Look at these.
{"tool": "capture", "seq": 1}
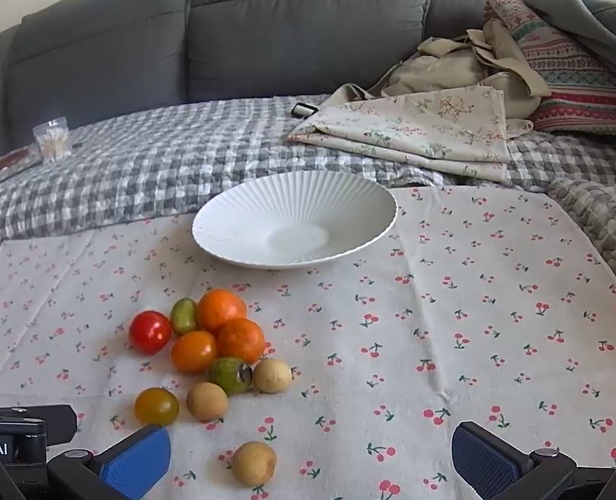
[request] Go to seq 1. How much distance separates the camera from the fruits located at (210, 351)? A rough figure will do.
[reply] 32 centimetres
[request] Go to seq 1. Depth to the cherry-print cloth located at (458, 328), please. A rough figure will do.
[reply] 34 centimetres
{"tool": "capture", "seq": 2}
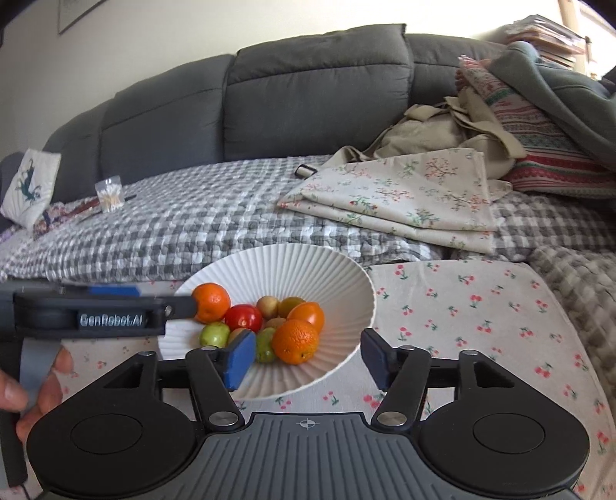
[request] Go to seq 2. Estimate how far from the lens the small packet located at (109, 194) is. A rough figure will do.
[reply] 57 centimetres
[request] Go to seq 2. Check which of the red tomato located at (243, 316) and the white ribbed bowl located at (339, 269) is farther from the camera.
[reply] the white ribbed bowl
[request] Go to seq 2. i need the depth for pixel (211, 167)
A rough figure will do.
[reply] 78 centimetres
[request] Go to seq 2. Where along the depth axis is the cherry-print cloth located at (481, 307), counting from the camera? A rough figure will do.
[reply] 26 centimetres
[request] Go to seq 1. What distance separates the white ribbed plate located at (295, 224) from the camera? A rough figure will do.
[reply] 51 centimetres
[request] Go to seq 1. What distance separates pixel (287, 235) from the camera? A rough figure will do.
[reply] 49 centimetres
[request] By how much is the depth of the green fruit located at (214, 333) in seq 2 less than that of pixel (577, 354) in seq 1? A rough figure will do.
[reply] 5 centimetres
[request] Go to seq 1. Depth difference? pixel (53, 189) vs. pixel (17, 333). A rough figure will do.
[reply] 20 centimetres
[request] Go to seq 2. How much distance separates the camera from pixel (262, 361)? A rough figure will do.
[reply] 24 centimetres
